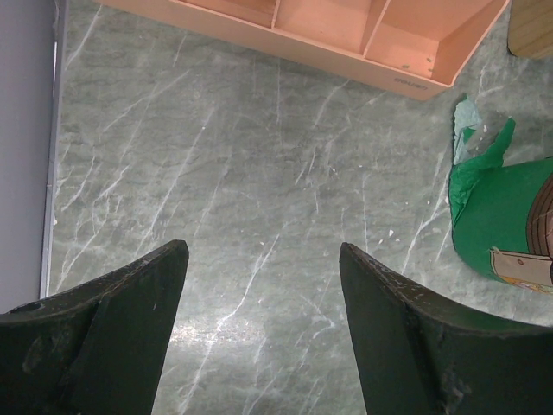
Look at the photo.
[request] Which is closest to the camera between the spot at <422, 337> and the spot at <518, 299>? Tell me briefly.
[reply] Closer: the spot at <422, 337>
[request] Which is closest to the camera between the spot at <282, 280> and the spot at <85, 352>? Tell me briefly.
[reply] Closer: the spot at <85, 352>
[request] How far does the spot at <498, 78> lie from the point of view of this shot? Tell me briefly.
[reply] The camera is 13.5 inches from the spot at <498, 78>.
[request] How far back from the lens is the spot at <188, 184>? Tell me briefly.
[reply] Somewhere near 12.1 inches.
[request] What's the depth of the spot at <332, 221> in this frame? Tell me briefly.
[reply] Somewhere near 12.8 inches.
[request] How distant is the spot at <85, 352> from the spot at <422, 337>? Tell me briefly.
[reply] About 2.9 inches apart.
